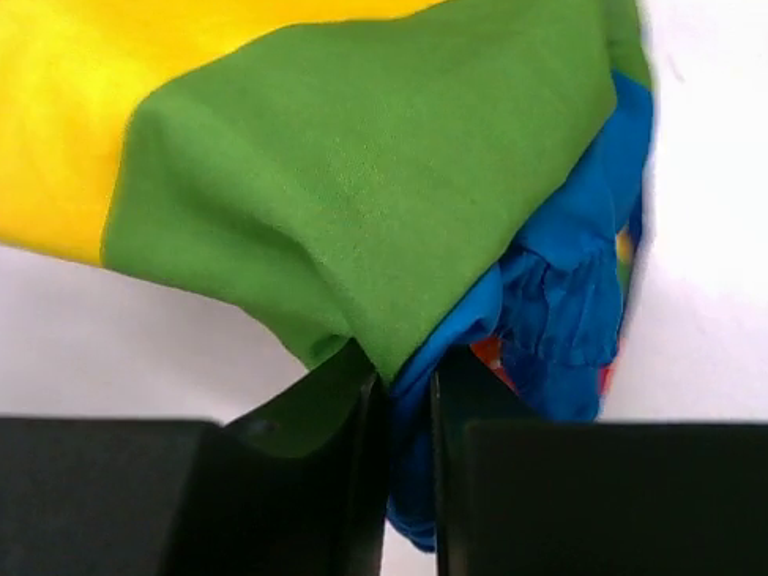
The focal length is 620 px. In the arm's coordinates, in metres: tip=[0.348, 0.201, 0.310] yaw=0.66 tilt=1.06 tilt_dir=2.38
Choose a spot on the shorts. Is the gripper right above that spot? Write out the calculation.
Shorts: at (361, 120)
Going straight down, the gripper lands at: (416, 307)
Gap right in the picture ≈ -0.003 m
Gap up in the picture ≈ 0.037 m
Picture right, in the arm's axes = (cos(yaw), sin(yaw)) = (cos(0.66), sin(0.66)) = (0.790, 0.613)
Picture up, in the arm's axes = (-sin(yaw), cos(yaw)) = (-0.613, 0.790)
Move = gap right × picture right + gap up × picture up = -0.003 × (0.790, 0.613) + 0.037 × (-0.613, 0.790) = (-0.025, 0.027) m
Goal = tip + move = (0.348, 0.201) + (-0.025, 0.027) = (0.323, 0.228) m
Length of the move = √((-0.025)² + 0.027²) = 0.037 m
Lined up (within 0.02 m)? 0.037 ≥ 0.02, so no
